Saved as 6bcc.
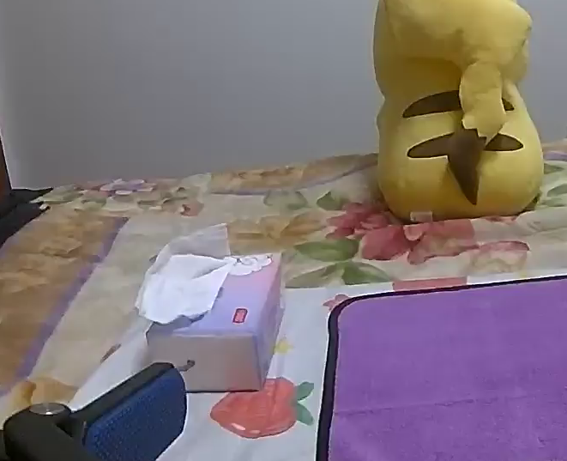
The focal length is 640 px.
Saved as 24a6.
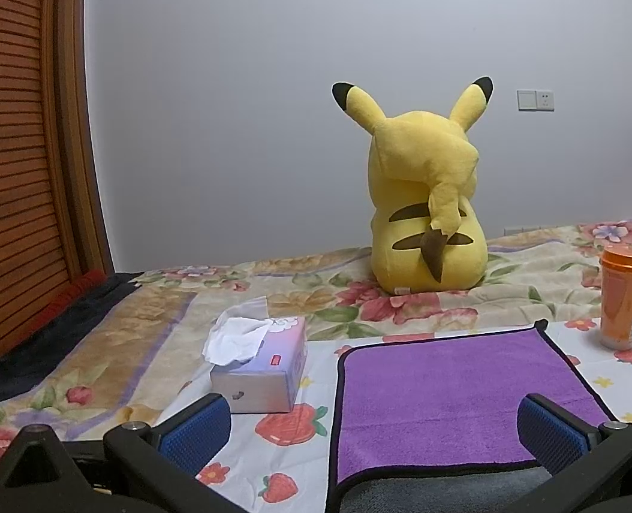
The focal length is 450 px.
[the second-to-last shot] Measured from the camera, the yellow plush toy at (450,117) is 31.7 in away.
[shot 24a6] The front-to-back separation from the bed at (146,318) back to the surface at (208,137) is 39.5 in.
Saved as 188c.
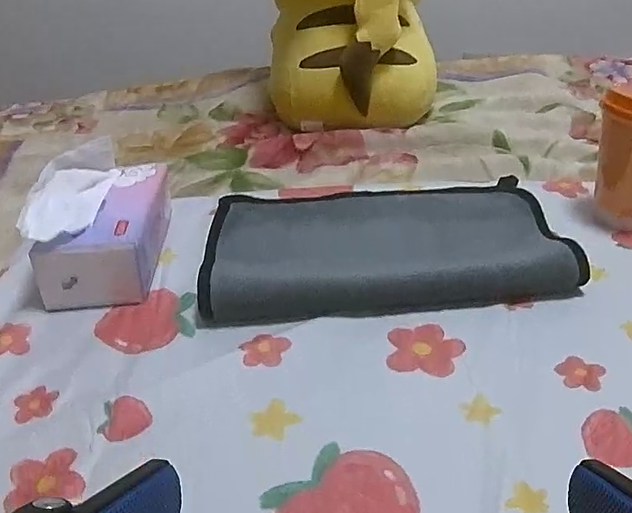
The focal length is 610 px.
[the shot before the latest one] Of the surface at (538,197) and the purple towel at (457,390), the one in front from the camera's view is the purple towel at (457,390).
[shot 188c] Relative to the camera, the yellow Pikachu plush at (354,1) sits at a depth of 29.3 in.
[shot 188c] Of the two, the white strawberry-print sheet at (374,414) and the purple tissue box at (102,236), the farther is the purple tissue box.
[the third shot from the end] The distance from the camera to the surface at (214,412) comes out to 18.8 in.
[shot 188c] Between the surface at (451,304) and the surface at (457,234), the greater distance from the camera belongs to the surface at (457,234).
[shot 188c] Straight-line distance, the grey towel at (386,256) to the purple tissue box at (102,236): 8.8 in.
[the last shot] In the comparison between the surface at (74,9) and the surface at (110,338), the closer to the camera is the surface at (110,338).
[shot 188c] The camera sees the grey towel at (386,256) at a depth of 18.9 in.
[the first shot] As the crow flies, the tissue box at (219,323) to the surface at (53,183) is 66.8 in.
